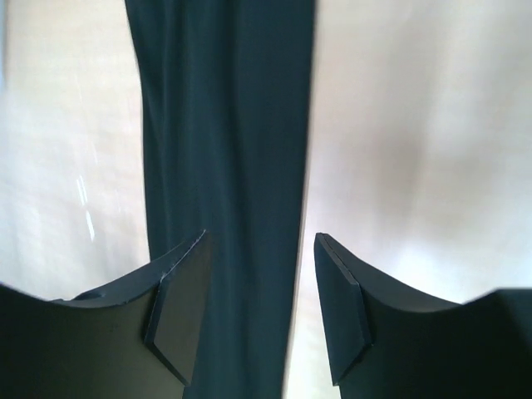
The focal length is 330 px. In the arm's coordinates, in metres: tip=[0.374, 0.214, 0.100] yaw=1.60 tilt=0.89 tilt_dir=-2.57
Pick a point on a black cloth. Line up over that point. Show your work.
Black cloth: pixel (224, 66)
Where the gripper would land: (331, 210)
Error right in the picture ≈ -0.083 m
Error up in the picture ≈ 0.102 m
Picture right, in the arm's axes = (cos(yaw), sin(yaw)) = (cos(1.60), sin(1.60)) = (-0.029, 1.000)
Picture up, in the arm's axes = (-sin(yaw), cos(yaw)) = (-1.000, -0.029)
Move = error right × picture right + error up × picture up = -0.083 × (-0.029, 1.000) + 0.102 × (-1.000, -0.029) = (-0.100, -0.086) m
New position = tip + move = (0.374, 0.214) + (-0.100, -0.086) = (0.274, 0.128) m
Length of the move = √((-0.100)² + (-0.086)²) = 0.132 m
Lined up already (within 0.02 m)? 0.132 ≥ 0.02, so no
